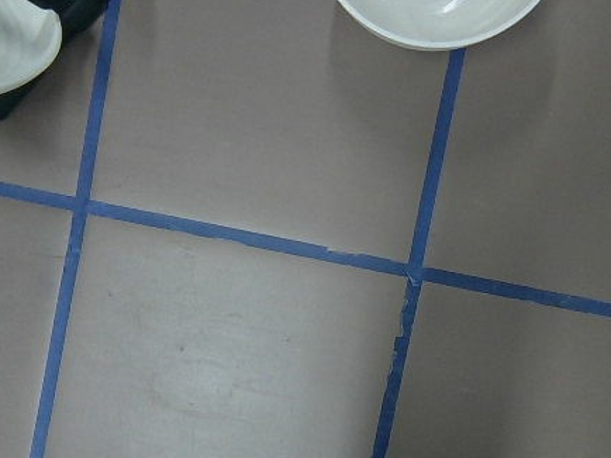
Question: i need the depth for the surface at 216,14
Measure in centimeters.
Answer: Roughly 45.2 cm from the viewpoint.

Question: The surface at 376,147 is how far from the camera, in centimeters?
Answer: Roughly 44.7 cm from the viewpoint.

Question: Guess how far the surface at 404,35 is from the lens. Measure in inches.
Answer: Looks like 16.5 in.

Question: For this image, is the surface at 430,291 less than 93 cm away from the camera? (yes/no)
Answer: Yes.

